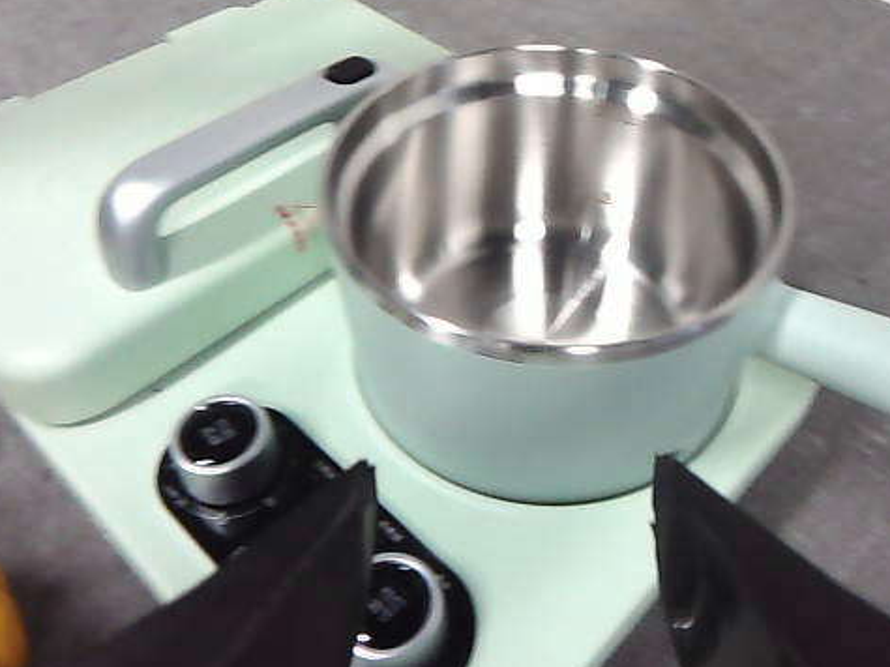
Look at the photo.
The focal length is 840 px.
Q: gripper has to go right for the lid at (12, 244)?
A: no
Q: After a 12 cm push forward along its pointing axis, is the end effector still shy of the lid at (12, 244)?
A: yes
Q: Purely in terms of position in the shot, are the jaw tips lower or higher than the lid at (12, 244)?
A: lower
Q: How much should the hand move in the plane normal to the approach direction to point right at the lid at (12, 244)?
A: left: 19.3 cm, down: 3.3 cm
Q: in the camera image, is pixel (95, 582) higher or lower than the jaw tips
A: lower
